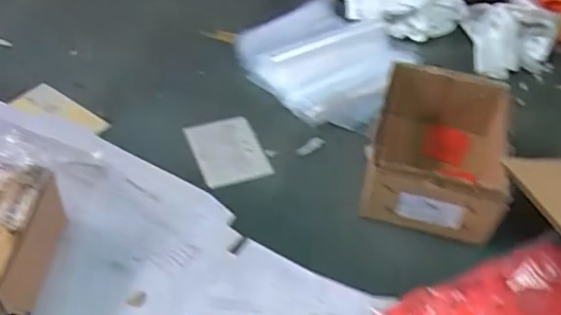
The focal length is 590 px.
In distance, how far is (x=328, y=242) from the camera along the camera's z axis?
72.0 cm

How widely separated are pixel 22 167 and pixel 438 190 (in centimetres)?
42.8

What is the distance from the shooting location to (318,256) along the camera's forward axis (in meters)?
0.718

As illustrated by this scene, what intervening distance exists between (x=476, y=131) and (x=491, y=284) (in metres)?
0.259

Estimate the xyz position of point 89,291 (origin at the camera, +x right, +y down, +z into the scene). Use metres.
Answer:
(-0.209, 0.147, 0.650)

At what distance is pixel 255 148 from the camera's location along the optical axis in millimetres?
762

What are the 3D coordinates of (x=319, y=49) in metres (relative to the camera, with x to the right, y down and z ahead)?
(0.057, -0.161, 0.880)

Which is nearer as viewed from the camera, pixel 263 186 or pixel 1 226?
pixel 1 226

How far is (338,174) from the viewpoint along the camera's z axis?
75.6 cm

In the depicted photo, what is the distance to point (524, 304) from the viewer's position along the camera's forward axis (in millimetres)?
565

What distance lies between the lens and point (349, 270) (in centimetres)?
70.6

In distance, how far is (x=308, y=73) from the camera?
85.7cm

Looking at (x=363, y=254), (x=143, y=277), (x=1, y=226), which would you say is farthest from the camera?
(x=363, y=254)

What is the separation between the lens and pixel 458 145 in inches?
30.64

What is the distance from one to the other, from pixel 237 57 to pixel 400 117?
9.91 inches

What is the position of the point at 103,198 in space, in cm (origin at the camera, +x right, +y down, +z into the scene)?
(-20.7, 4.7, 69.1)

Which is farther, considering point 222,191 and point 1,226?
point 222,191

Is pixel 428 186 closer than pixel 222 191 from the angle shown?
Yes

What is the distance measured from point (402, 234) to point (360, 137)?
0.152 meters

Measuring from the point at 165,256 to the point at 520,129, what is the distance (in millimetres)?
547

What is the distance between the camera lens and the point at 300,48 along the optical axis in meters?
0.876

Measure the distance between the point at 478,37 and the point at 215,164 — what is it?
0.460 m

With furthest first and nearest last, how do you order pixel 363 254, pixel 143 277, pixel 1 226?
pixel 363 254 > pixel 143 277 > pixel 1 226
